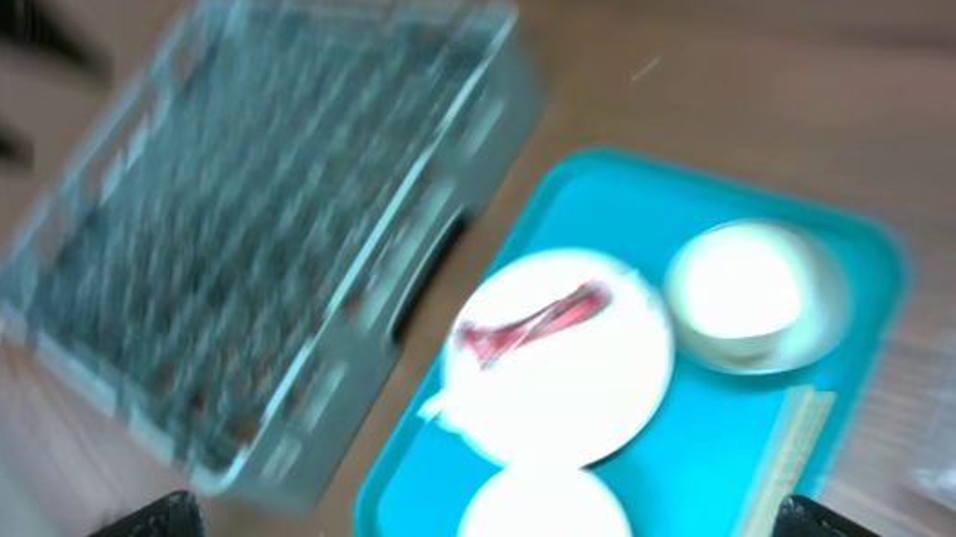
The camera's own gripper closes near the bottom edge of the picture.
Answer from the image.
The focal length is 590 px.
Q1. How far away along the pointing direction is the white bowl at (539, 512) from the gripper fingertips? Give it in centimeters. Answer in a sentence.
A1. Along the gripper's pointing direction, the white bowl at (539, 512) lies ahead of the fingertips by 26.2 cm.

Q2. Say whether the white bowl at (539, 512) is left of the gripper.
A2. no

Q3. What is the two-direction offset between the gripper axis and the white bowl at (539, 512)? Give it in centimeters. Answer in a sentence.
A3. To center the white bowl at (539, 512) on the tool axis, the gripper moves 3.9 cm to the right and 24.6 cm down.

